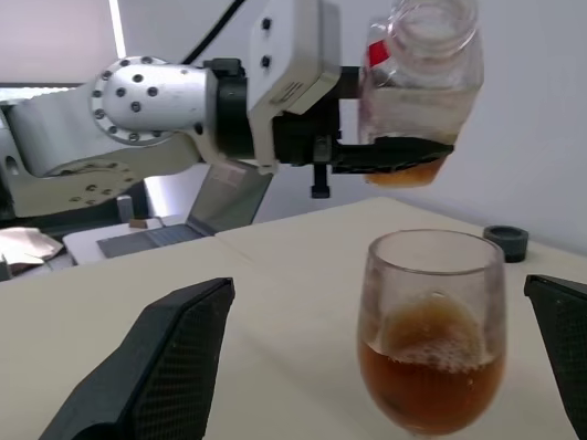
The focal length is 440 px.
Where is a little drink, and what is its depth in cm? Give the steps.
Location: (397, 176)
Opposite edges: (373, 185), (439, 170)
Apparent size = √((439 − 373)² + (185 − 170)²) = 68 px
Physical size ≈ 4.0 cm
Depth = focal length × physical size ÷ apparent size = 440 × 4.0 ÷ 68 = 25.9 cm
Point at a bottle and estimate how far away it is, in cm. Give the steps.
Location: (422, 83)
Opposite edges: (364, 62), (482, 65)
Apparent size = √((482 − 364)² + (65 − 62)²) = 118 px
Physical size ≈ 5.3 cm
Depth = focal length × physical size ÷ apparent size = 440 × 5.3 ÷ 118 = 19.8 cm
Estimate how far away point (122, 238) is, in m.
0.92
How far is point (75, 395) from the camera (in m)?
0.06
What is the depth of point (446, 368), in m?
0.17
